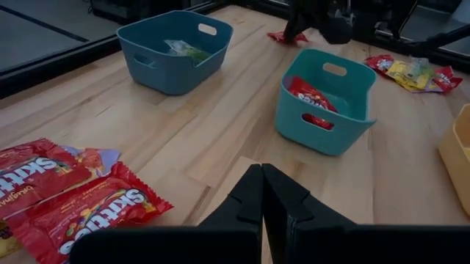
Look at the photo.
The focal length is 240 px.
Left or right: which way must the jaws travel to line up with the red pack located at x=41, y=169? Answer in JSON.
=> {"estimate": "left"}
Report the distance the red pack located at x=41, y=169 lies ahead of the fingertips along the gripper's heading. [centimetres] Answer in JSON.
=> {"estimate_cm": 5.9}
